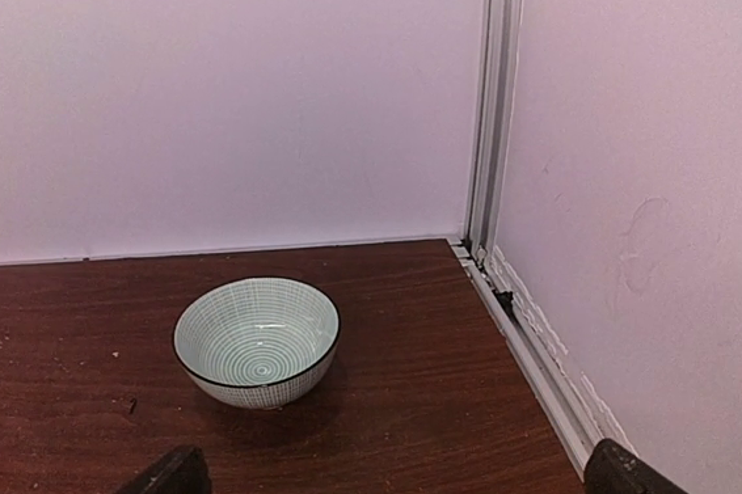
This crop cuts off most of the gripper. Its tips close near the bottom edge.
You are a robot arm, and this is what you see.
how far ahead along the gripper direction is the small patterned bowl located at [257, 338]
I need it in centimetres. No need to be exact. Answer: Roughly 19 centimetres.
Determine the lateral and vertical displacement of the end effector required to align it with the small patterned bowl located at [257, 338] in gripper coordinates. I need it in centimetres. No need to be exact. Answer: 10 centimetres to the left / 11 centimetres down.
